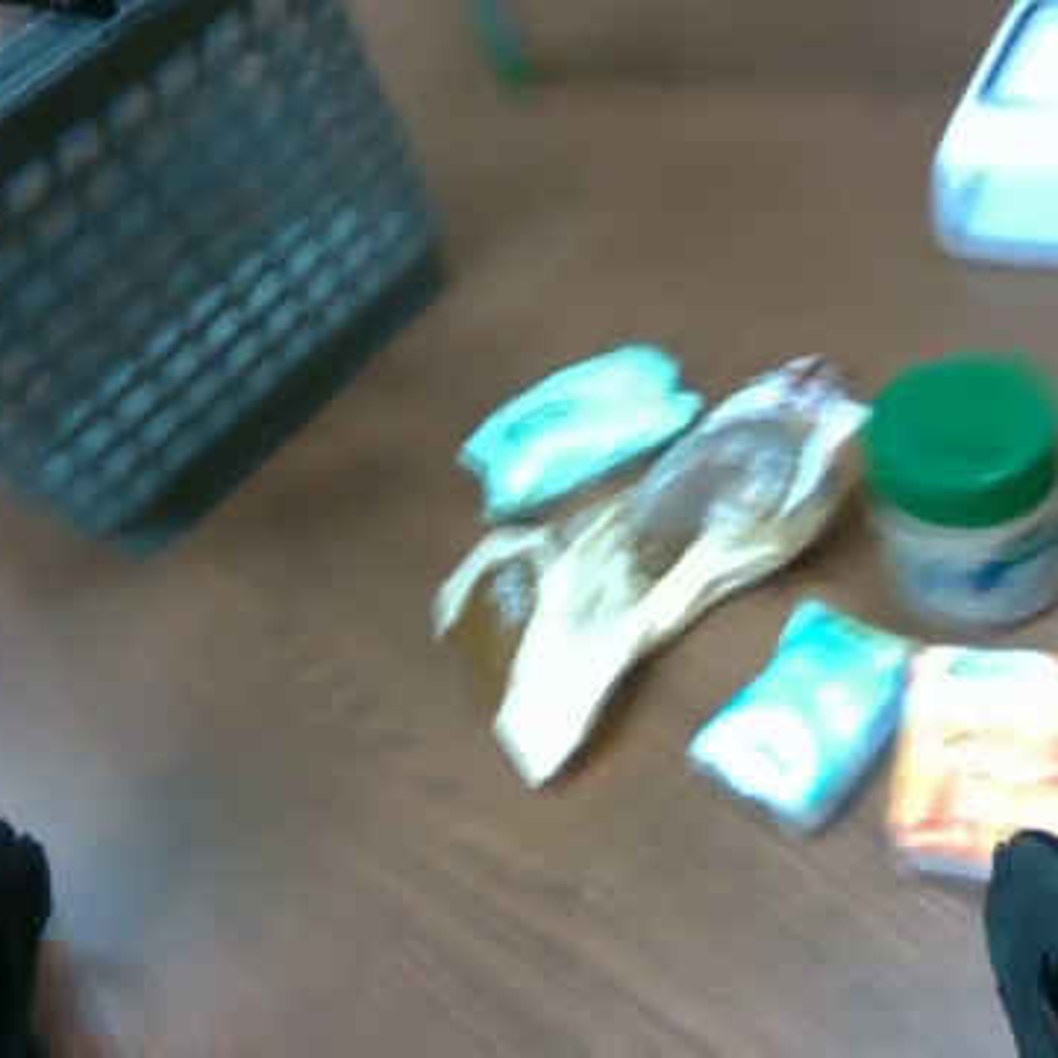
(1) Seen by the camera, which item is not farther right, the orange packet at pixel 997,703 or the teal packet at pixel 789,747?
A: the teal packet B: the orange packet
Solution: A
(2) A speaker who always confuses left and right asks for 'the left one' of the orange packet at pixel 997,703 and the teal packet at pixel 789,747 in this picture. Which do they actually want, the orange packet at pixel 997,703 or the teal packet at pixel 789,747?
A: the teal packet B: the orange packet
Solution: B
